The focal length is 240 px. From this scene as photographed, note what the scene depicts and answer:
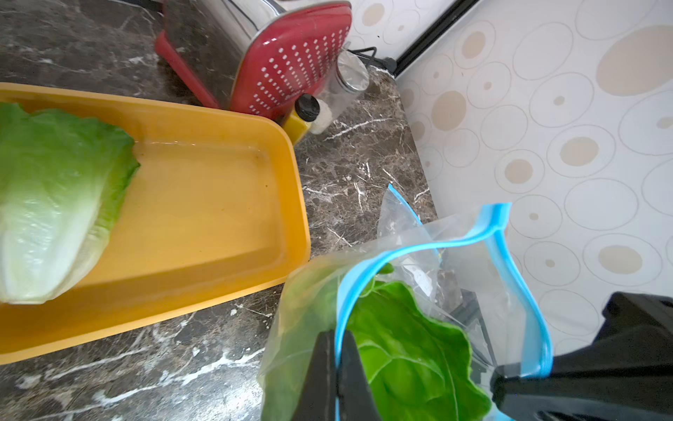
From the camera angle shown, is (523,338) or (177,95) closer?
(523,338)

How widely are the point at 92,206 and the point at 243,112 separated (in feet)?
0.713

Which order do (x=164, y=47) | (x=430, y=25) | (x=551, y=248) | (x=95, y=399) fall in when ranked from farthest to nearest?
(x=430, y=25), (x=551, y=248), (x=164, y=47), (x=95, y=399)

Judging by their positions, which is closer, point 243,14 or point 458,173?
point 243,14

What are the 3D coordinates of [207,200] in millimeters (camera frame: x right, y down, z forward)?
(-199, -14, 370)

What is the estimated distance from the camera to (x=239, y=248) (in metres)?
0.382

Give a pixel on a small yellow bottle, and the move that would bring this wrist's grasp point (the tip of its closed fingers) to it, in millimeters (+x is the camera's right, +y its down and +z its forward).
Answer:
(305,117), offset (-47, -197, 303)

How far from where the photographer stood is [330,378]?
2.76 inches

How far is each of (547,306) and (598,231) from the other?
0.209 m

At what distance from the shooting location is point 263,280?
0.338 m

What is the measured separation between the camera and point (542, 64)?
1.765 feet

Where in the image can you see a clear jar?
[346,78]

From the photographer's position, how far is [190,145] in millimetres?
374

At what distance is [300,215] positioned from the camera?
0.387 meters

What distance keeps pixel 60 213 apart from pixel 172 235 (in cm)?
12.1

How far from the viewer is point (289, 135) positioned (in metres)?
0.444

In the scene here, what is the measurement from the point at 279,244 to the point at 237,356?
169mm

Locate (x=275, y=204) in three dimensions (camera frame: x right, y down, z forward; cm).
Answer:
(-10.6, -1.0, 43.0)

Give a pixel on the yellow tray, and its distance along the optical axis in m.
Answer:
[218,262], 0.360 m

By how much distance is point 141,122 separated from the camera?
31.6 centimetres
